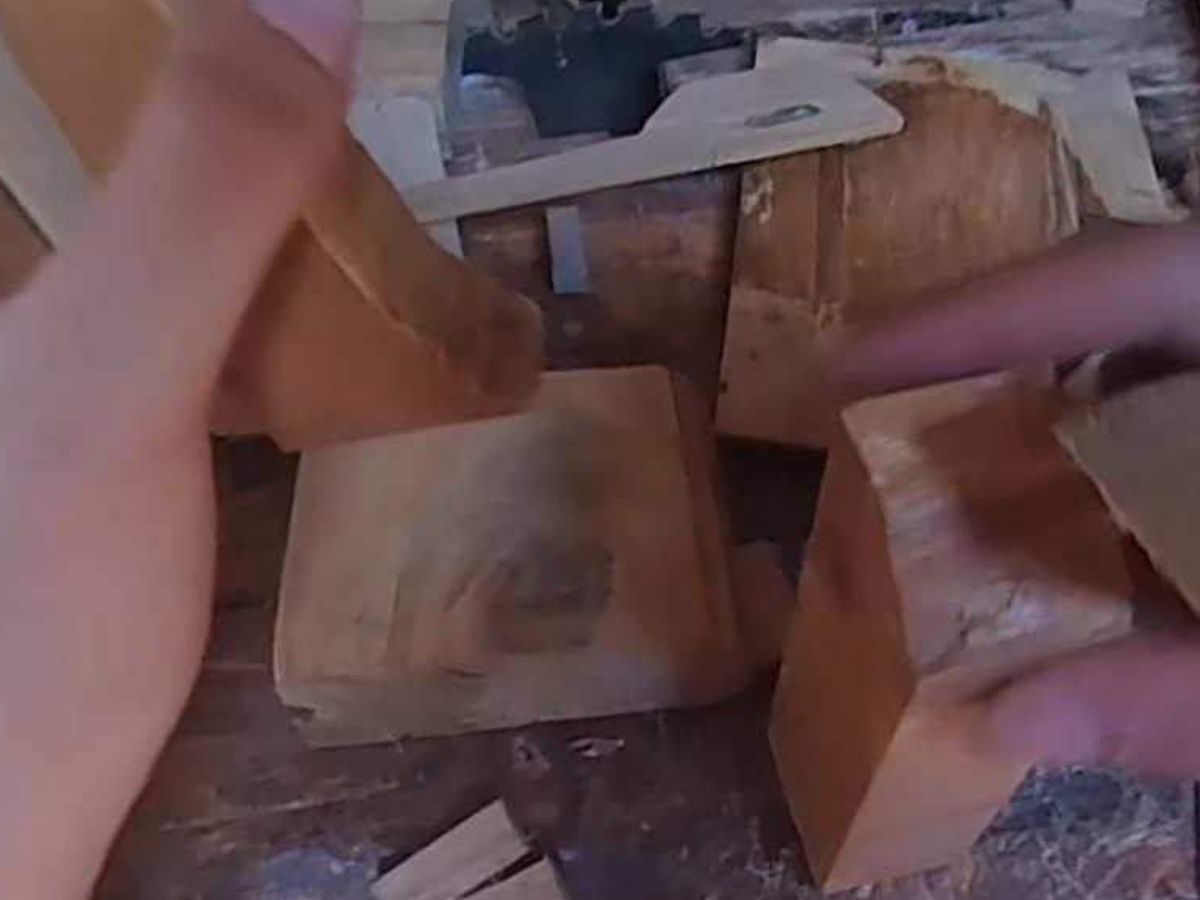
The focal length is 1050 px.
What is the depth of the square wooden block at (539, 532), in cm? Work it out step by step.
Edge pixels: (283, 559), (730, 562)
Real span ≈ 11.1 cm
Span in pixels = √((730 - 283)² + (562 - 559)²) = 447 px
Distance = focal length × real span / span in pixels = 1050 × 11.1 / 447 = 26.1 cm
